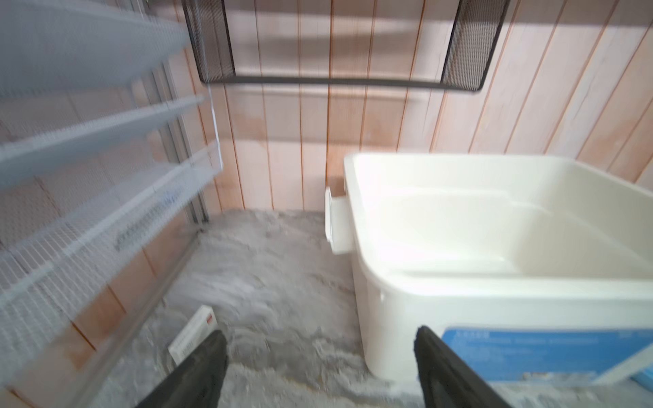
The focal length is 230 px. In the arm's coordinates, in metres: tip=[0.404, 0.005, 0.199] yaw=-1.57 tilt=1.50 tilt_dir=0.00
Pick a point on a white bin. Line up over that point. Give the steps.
White bin: pixel (502, 250)
Spot straight below the gripper: below the picture
Gap right in the picture ≈ 0.315 m
Gap up in the picture ≈ 0.243 m
Picture right, in the arm's axes = (cos(yaw), sin(yaw)) = (cos(-1.57), sin(-1.57)) = (0.001, -1.000)
Picture up, in the arm's axes = (-sin(yaw), cos(yaw)) = (1.000, 0.001)
Move = gap right × picture right + gap up × picture up = 0.315 × (0.001, -1.000) + 0.243 × (1.000, 0.001) = (0.243, -0.315) m
Goal = tip + move = (0.404, 0.005) + (0.243, -0.315) = (0.647, -0.310) m
Length of the move = √(0.243² + (-0.315)²) = 0.398 m
Lined up before moving (within 0.02 m)? 0.398 ≥ 0.02, so no
